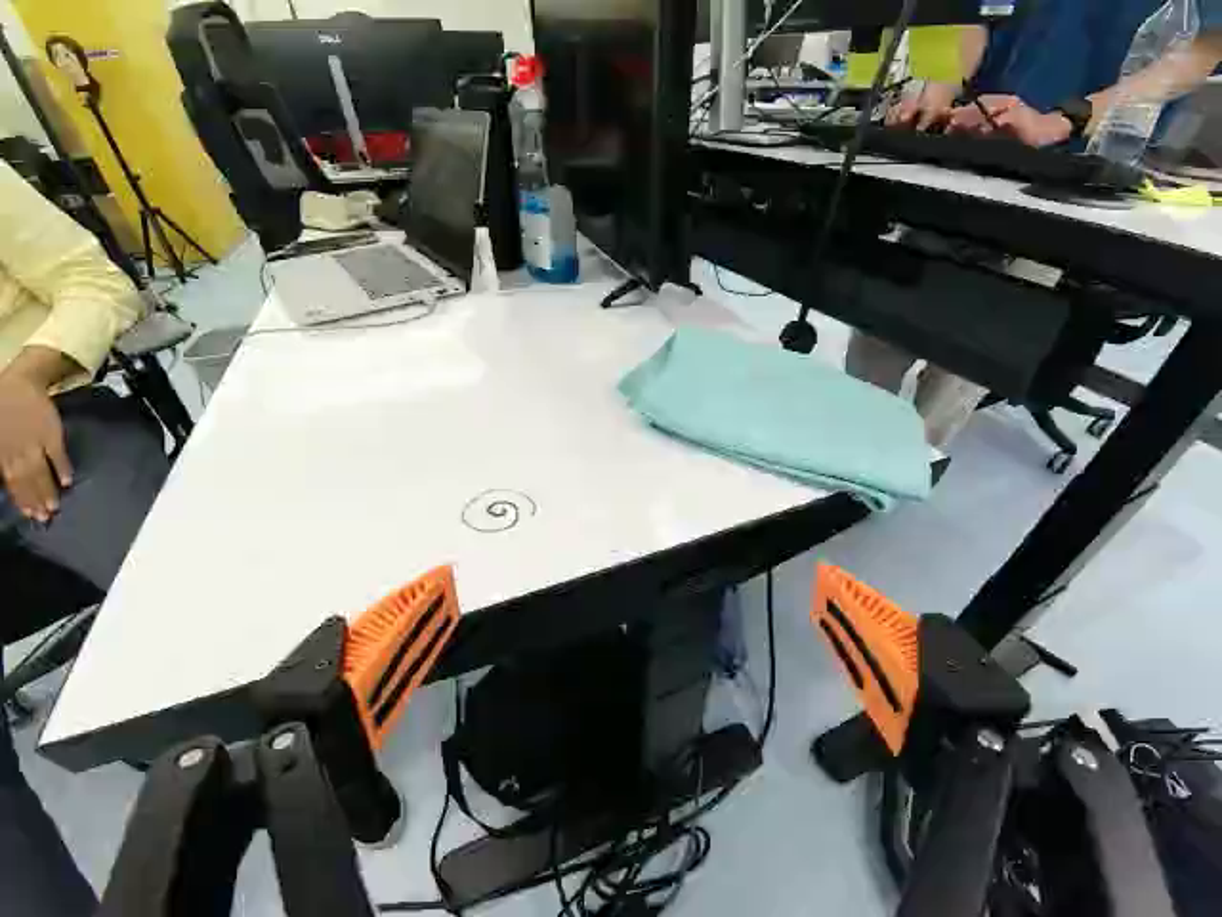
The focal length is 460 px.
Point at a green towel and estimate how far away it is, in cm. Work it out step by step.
Pixel: (772, 409)
Edge pixels: (640, 363), (930, 464)
Size in pixels = √((930 - 640)² + (464 - 363)²) = 307 px
Actual size ≈ 28.1 cm
Distance from the camera = focal length · actual size / size in pixels = 460 · 28.1 / 307 = 42.1 cm
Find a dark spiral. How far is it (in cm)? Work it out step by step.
Pixel: (497, 511)
Edge pixels: (463, 511), (535, 511)
Size in pixels = 535 - 463 = 72 px
Actual size ≈ 5.3 cm
Distance from the camera = focal length · actual size / size in pixels = 460 · 5.3 / 72 = 33.9 cm
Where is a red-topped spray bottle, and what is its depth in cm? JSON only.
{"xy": [550, 228], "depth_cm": 66.1}
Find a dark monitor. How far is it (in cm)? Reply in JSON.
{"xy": [615, 163], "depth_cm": 57.3}
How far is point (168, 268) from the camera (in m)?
3.223
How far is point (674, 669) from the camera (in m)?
0.498
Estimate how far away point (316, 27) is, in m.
1.860
